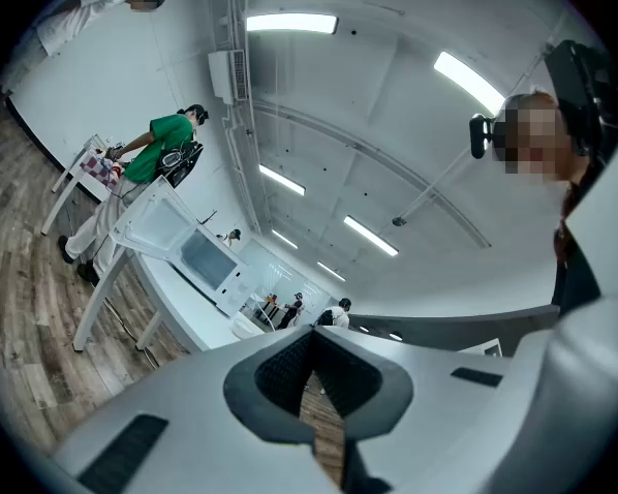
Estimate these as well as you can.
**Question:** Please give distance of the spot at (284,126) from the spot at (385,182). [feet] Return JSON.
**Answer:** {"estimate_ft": 7.7}

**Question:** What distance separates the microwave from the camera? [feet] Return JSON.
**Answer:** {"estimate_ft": 2.2}

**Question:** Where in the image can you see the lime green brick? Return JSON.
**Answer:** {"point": null}

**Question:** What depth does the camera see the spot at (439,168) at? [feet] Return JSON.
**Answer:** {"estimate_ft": 5.4}

